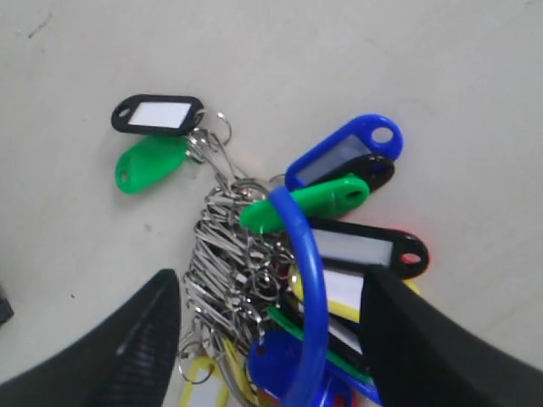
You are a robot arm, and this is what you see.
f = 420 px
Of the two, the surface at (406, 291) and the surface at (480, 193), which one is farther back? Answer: The surface at (480, 193).
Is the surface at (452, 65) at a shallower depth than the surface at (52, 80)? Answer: Yes.
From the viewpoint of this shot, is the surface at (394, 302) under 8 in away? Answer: Yes.
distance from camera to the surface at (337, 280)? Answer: 6.0 in.
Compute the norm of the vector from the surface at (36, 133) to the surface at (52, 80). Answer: 1.3 in.
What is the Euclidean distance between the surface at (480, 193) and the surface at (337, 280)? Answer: 2.3 in.
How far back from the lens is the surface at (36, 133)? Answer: 9.4 in.
